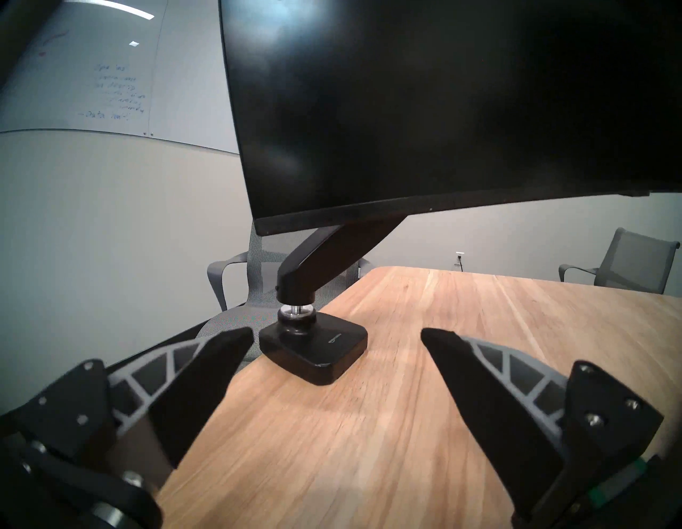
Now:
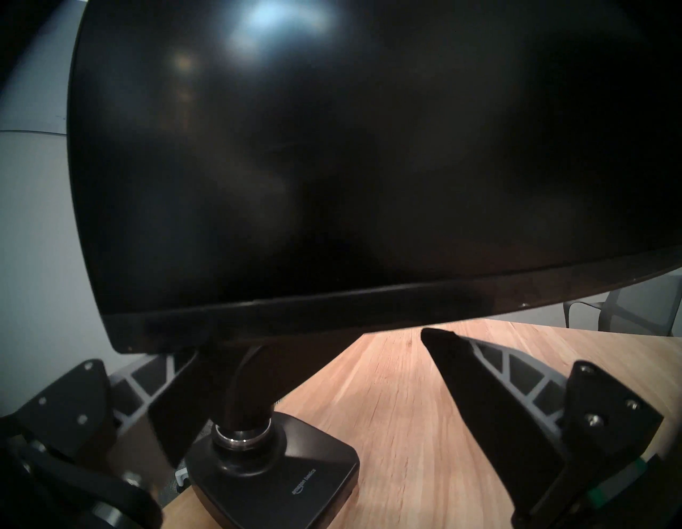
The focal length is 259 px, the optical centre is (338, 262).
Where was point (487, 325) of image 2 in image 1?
[472, 277]
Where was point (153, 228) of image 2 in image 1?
[286, 181]
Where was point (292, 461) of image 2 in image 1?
[326, 330]
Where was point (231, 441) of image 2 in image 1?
[291, 315]
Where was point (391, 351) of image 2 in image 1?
[391, 292]
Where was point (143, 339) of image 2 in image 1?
[277, 226]
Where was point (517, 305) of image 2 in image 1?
[426, 210]
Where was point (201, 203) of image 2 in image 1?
[304, 172]
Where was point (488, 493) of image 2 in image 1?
hidden
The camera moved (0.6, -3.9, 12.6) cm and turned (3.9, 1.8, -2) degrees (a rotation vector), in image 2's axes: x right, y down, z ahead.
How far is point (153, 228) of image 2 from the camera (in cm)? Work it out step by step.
Match in image 1: (286, 181)
Lens distortion: too large to triangulate
Depth by eye ~ 6.3 cm
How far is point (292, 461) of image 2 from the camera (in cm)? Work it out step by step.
Match in image 1: (326, 330)
Lens distortion: too large to triangulate
Depth by eye ~ 16.2 cm
